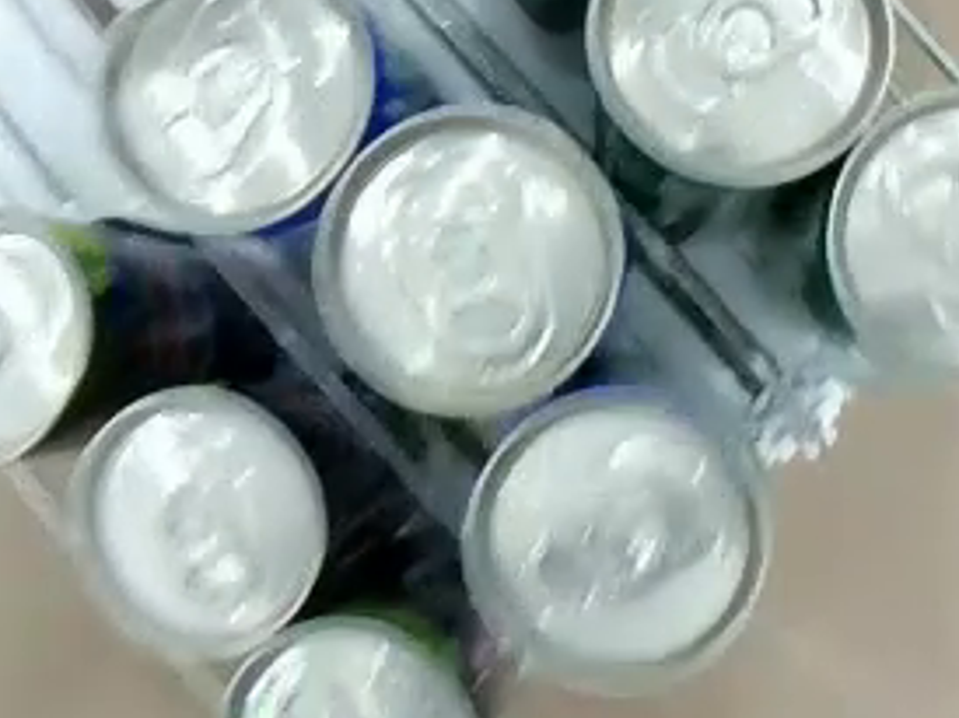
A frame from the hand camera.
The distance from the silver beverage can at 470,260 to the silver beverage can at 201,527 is 8 cm.
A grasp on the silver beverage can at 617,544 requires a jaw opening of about 5 cm.
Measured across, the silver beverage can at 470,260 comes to 5 cm.
